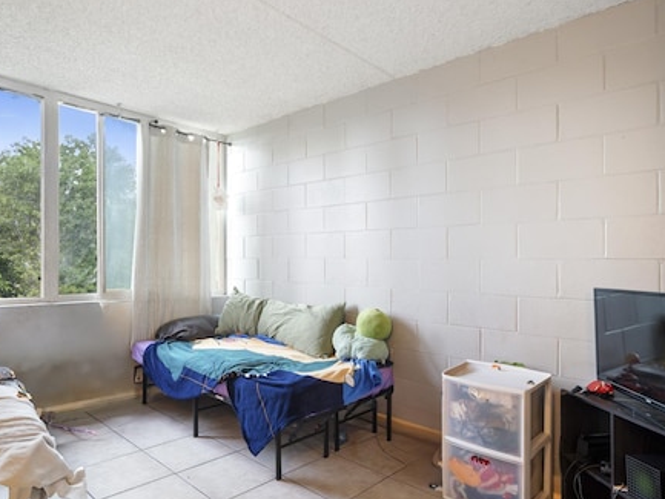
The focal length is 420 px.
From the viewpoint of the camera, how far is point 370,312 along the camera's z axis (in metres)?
2.96

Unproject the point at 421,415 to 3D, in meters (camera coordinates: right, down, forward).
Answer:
(0.60, 1.13, 2.87)

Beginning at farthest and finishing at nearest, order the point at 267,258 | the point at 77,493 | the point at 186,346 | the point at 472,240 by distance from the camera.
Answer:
the point at 267,258 → the point at 186,346 → the point at 472,240 → the point at 77,493

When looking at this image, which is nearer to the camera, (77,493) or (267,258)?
(77,493)

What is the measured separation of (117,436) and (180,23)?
2676 mm

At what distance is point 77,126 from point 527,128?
3.42 metres

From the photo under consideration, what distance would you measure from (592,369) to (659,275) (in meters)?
0.56

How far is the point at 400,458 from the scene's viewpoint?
103 inches

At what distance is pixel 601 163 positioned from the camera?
7.20 feet

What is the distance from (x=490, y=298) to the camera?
257 cm

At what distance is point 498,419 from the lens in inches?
79.9

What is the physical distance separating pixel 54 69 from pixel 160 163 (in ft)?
3.54

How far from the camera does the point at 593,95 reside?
222cm

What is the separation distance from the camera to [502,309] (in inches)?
99.0

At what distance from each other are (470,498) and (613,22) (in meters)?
2.51

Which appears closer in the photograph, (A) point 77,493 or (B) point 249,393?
(A) point 77,493

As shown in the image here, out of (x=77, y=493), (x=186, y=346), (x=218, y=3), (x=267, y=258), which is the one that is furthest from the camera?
(x=267, y=258)

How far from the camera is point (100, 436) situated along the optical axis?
2.83 metres

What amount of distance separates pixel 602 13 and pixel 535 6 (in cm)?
36

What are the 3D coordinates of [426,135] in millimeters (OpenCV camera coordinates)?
(635, -777, 2872)

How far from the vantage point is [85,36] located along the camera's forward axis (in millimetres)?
2413

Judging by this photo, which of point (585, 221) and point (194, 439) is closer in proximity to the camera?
point (585, 221)

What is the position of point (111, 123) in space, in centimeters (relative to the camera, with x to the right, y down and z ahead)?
(-193, -110, 358)
